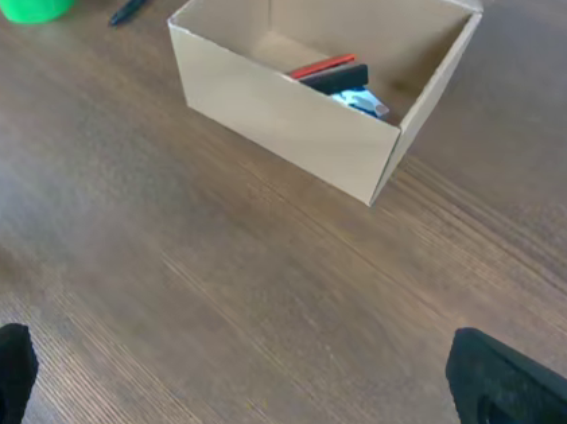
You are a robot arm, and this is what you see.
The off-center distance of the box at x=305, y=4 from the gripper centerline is 56 millimetres to the right.
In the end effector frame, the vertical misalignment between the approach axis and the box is 57 millimetres up.
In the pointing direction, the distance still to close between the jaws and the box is 371 millimetres.
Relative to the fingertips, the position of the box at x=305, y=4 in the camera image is higher.
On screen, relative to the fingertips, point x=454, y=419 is lower.
